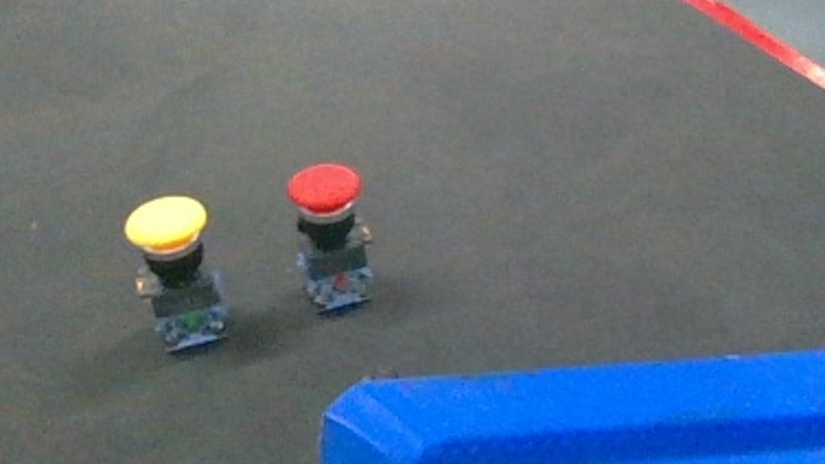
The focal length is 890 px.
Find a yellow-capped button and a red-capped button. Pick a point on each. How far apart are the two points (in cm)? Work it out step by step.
Yellow-capped button: pixel (163, 226), depth ≈ 43.8 cm
Red-capped button: pixel (324, 189), depth ≈ 46.7 cm
Difference across the image ≈ 7.7 cm
Depth difference = 46.7 − 43.8 = 2.9 cm
Total distance = √(difference across the image² + depth difference²) = √(7.7² + 2.9²) = 8.2 cm
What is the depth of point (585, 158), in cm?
65.6
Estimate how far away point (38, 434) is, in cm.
42.7
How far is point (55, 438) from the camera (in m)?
0.425
